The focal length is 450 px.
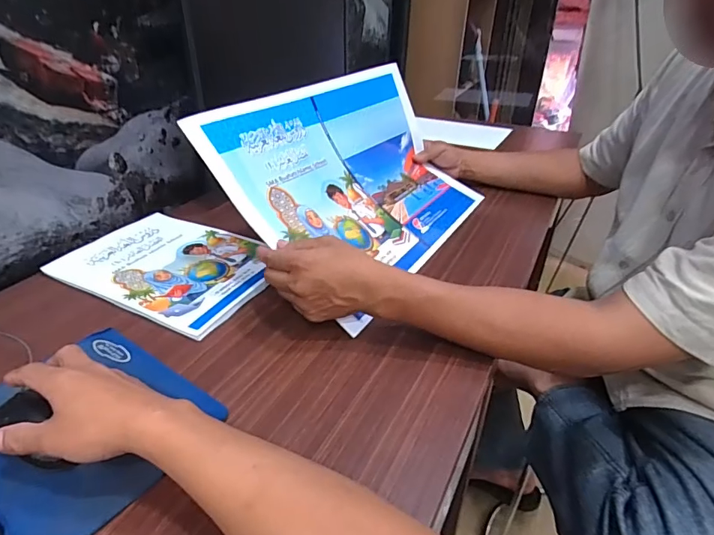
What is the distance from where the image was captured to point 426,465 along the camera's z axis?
37.3 cm

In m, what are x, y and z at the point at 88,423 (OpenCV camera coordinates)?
(-0.190, 0.111, 0.306)

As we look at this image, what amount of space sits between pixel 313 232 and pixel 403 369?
0.21 m

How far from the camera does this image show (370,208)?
0.68 meters

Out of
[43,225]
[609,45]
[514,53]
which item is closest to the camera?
[43,225]

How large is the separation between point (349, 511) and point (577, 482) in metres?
0.43

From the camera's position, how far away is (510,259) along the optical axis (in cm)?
66.8

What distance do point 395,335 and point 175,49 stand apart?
62.6 cm

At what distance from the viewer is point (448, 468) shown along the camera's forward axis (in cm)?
37.3

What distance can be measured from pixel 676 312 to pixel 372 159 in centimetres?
47.8

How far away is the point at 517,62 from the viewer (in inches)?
92.90

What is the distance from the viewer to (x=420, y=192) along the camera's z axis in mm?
797

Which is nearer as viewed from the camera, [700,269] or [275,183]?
[700,269]

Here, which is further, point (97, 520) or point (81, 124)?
point (81, 124)

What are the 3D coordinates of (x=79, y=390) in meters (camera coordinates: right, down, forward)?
(-0.205, 0.091, 0.319)

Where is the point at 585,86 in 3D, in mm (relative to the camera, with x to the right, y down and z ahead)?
(881, -703, 1800)

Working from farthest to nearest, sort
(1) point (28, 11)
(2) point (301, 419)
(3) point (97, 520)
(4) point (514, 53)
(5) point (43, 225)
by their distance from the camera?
(4) point (514, 53) > (5) point (43, 225) > (1) point (28, 11) > (2) point (301, 419) > (3) point (97, 520)

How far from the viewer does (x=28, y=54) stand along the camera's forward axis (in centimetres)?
56.0

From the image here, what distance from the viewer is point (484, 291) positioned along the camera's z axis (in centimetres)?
46.9

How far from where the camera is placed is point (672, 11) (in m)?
0.50

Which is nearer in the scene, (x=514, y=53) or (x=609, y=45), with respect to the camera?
(x=609, y=45)

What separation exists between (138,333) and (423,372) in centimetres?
32.3

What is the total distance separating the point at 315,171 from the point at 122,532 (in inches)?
19.00
